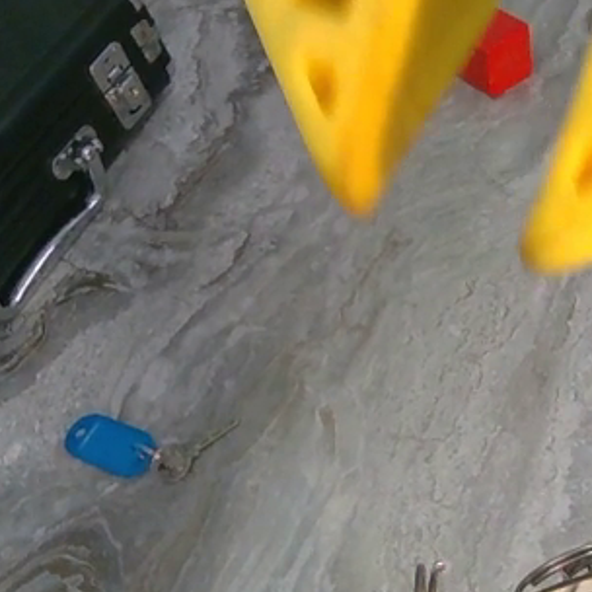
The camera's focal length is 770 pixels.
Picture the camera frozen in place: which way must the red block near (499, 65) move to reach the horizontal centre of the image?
Left.
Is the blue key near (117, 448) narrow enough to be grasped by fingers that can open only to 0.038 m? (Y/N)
Y.
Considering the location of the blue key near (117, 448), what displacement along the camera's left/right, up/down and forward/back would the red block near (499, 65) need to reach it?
Left 0.173 m, then down 0.198 m, then back 0.073 m.
